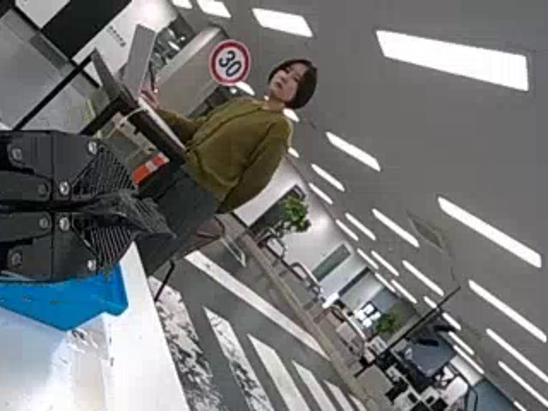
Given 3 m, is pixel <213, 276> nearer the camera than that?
no

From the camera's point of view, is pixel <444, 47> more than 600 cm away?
no

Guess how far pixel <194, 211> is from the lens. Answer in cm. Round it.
It's roughly 159 cm from the lens.

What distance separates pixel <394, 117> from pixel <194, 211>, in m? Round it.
approx 3.18 m

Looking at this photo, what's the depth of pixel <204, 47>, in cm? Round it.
I'd estimate 606 cm.

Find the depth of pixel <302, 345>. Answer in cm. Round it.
Depth: 553 cm.

